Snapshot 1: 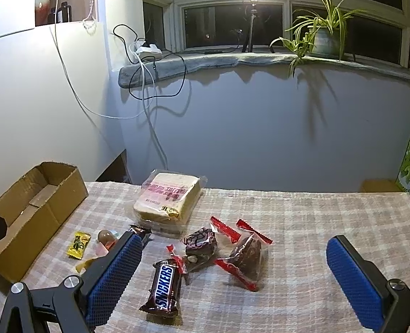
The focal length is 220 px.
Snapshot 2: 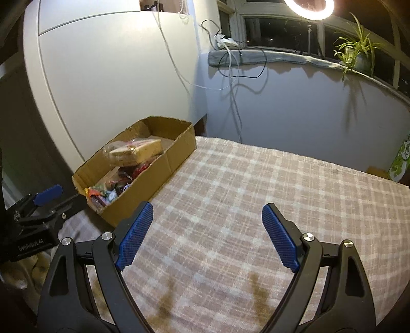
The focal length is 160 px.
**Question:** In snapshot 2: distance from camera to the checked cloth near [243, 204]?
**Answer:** 23.8 cm.

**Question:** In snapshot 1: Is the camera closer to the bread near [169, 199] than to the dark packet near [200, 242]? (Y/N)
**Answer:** N.

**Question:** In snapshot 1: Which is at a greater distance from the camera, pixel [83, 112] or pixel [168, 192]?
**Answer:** Pixel [83, 112].

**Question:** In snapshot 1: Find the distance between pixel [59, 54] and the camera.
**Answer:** 47.4 cm.

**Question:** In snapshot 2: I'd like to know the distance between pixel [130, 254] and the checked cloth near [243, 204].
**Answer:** 19.8 cm.

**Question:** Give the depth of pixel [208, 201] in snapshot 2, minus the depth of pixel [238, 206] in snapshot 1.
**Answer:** -8.9 cm.

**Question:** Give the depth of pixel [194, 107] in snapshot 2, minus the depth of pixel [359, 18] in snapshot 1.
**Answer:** -24.3 cm.

